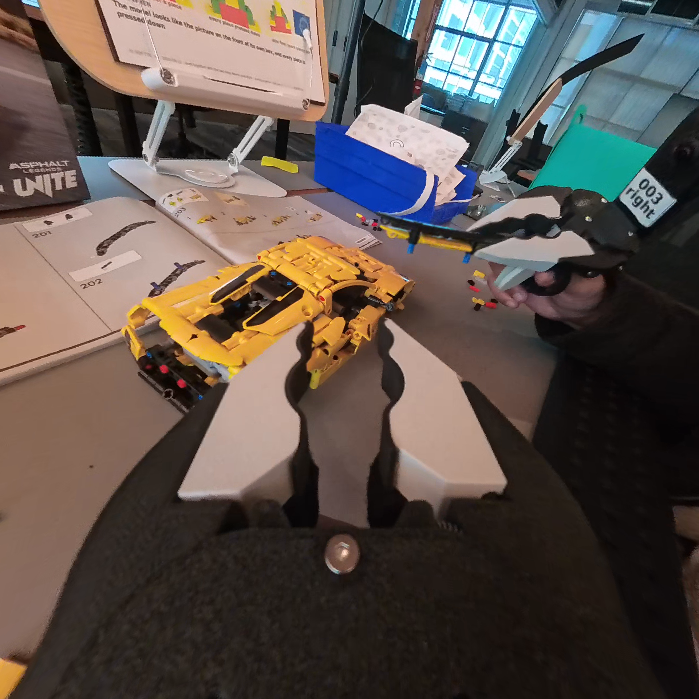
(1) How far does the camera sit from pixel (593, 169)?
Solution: It's 41.6 in away.
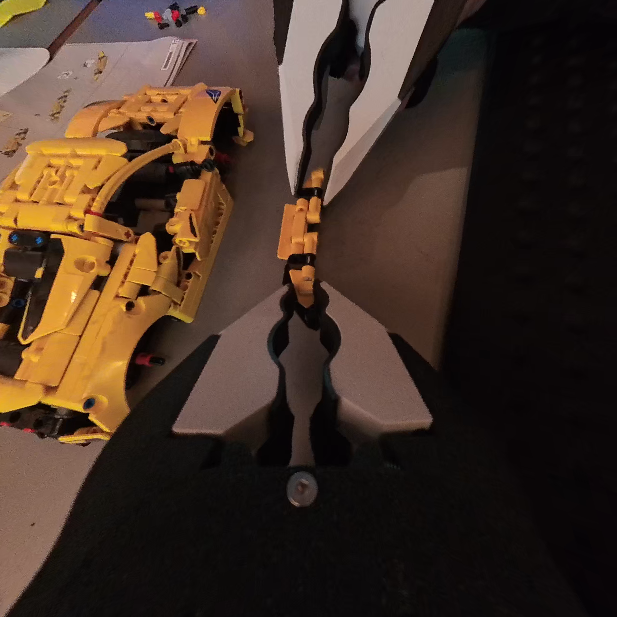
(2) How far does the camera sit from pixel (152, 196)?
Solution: It's 7.1 in away.
